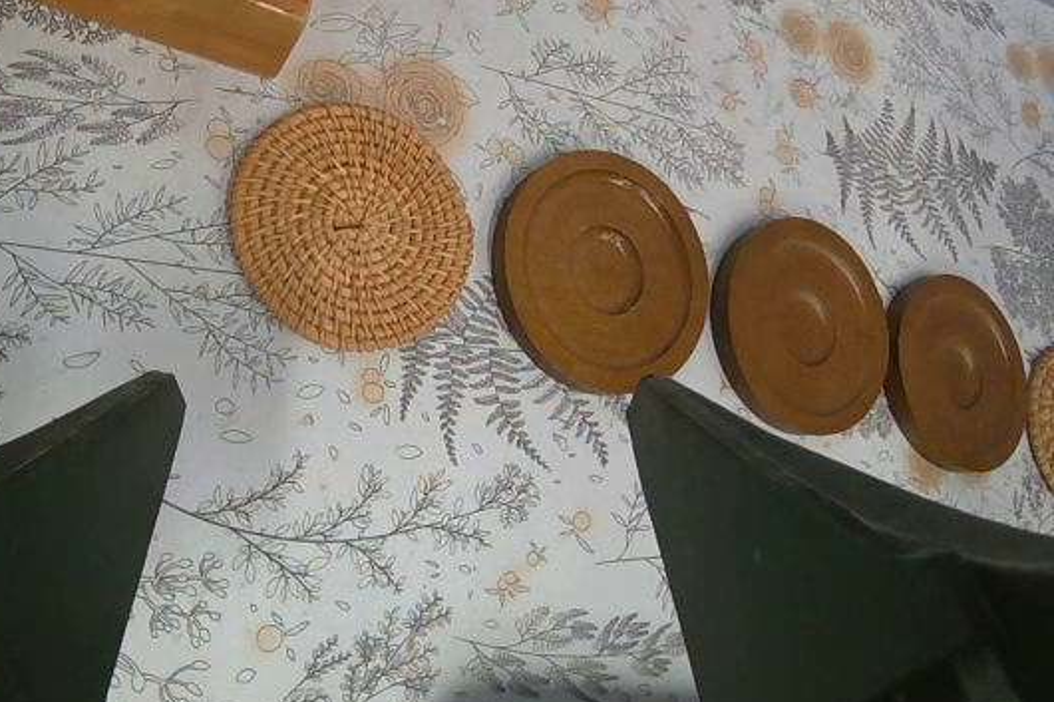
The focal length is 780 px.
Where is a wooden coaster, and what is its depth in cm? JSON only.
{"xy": [601, 279], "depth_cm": 34.2}
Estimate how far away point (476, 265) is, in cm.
32.5
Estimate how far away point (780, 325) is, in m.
0.379
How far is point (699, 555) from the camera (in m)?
0.117
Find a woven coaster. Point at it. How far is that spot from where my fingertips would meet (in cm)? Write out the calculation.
Where the fingertips would meet: at (402, 392), depth ~ 14.9 cm
Woven coaster: at (345, 209), depth ~ 29.9 cm
Forward = object depth - fingertip depth = 29.9 - 14.9 = 15.0 cm
Right of the fingertips ~ -2.6 cm
Down from the fingertips ~ -5.2 cm
Total distance = sqrt(forward**2 + right**2 + down**2) = sqrt(15.0**2 + (-2.6)**2 + (-5.2)**2) = 16.1 cm
